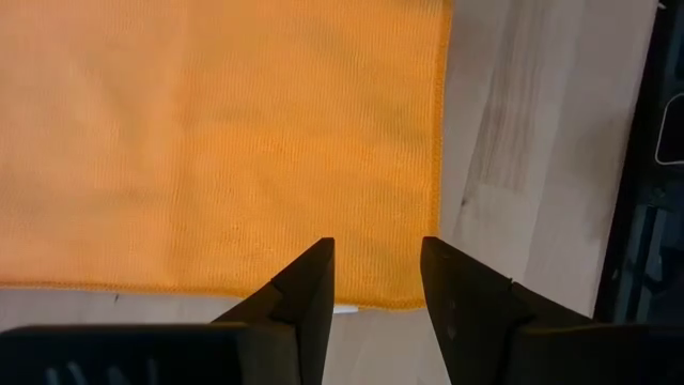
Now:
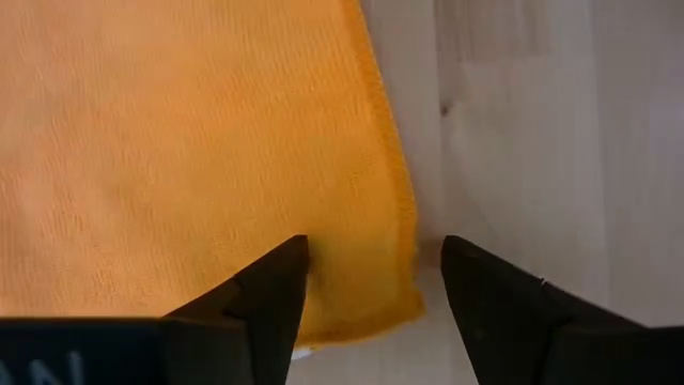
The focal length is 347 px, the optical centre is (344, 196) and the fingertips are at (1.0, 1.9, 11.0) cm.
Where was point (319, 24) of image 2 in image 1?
[418, 133]
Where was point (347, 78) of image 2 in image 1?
[425, 165]
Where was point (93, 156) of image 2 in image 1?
[258, 157]
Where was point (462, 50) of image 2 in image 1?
[481, 176]
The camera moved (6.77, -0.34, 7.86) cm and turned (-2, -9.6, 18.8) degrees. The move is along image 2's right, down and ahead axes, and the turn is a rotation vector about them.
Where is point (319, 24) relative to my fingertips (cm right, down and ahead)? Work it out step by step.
Same point in image 1: (418, 133)
Lens distortion: small
Without the rotation = (418, 133) rotated by (2, 9.6, -18.8) degrees = (453, 86)
Shift in x = 453 - 319 = 134 px
Pixels from centre = 453 - 344 = 109 px
Depth = (focal length * move right - pixels from centre * move ahead) / shift = (347 * 6.77 - 109 * 7.86) / 134 = (2349.19 - 856.74) / 134 = 1492.45 / 134 = 11.1 cm
Right of the camera = (x - centre x) * depth / focal length = (319 - 344) * 11.1 / 347 = -0.8 cm
Down from the camera = (y - centre y) * depth / focal length = (24 - 196) * 11.1 / 347 = -5.5 cm
From the fingertips = (right, down, depth) - fingertips = (-0.8, -5.5, 11.1) - (1.0, 1.9, 11.0) = (-1.8, -7.4, 0.1) cm
Would the fingertips close on that exact spot? no
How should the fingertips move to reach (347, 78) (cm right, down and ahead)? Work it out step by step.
Same point in image 1: (425, 165)
Lens distortion: small
Without the rotation = (425, 165) rotated by (2, 9.6, -18.8) degrees = (471, 115)
Shift in x = 471 - 347 = 124 px
Pixels from centre = 471 - 344 = 127 px
Depth = (focal length * move right - pixels from centre * move ahead) / shift = (347 * 6.77 - 127 * 7.86) / 124 = (2349.19 - 998.22) / 124 = 1350.97 / 124 = 10.9 cm
Right of the camera = (x - centre x) * depth / focal length = (347 - 344) * 10.9 / 347 = 0.1 cm
Down from the camera = (y - centre y) * depth / focal length = (78 - 196) * 10.9 / 347 = -3.7 cm
From the fingertips = (right, down, depth) - fingertips = (0.1, -3.7, 10.9) - (1.0, 1.9, 11.0) = (-0.9, -5.6, -0.1) cm
Would the fingertips close on that exact spot? no
